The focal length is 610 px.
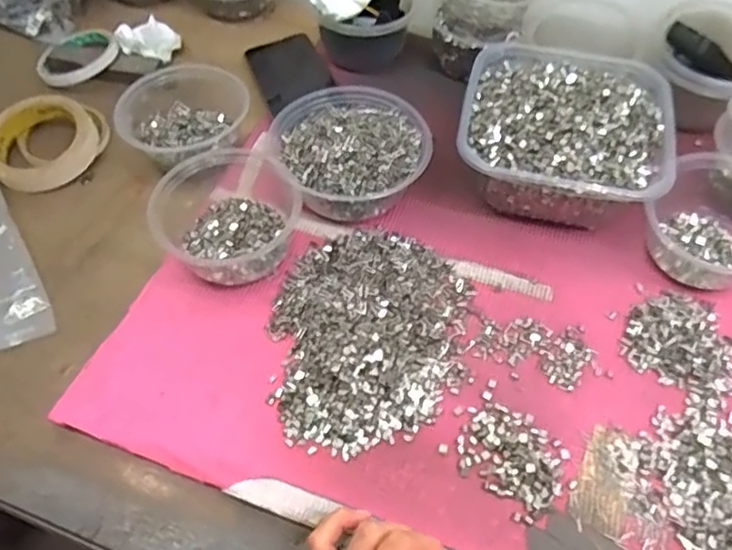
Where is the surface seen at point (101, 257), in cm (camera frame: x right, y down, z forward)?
(-22.5, -1.5, 52.9)

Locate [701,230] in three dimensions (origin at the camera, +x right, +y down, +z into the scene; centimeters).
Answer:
(29.0, -3.8, 51.5)

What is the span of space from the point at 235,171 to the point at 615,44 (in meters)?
0.394

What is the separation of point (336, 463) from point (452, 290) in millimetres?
166

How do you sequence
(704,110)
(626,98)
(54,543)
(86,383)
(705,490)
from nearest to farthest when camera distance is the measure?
1. (705,490)
2. (86,383)
3. (626,98)
4. (704,110)
5. (54,543)

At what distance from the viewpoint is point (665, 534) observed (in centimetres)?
39.0

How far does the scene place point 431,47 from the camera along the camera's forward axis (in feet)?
2.141

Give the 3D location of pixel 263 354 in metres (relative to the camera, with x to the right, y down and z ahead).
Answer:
(-0.077, 0.060, 0.465)

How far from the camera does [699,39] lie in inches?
20.85

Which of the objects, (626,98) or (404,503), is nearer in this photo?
(404,503)

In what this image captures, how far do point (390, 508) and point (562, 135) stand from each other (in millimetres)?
316

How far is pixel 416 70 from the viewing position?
66.7cm

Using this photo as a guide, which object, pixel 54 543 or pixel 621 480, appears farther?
pixel 54 543

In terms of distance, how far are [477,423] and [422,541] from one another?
106mm

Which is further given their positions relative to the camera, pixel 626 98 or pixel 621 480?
pixel 626 98

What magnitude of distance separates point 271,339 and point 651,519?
29.5cm

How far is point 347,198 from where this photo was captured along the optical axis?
1.616 feet

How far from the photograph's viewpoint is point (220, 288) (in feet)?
1.629

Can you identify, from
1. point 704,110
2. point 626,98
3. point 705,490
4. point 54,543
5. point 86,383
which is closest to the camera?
point 705,490

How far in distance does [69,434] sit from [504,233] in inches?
14.75

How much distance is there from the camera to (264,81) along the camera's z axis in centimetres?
76.1

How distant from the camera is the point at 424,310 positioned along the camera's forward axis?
48.3cm

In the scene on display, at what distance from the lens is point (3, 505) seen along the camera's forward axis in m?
0.419
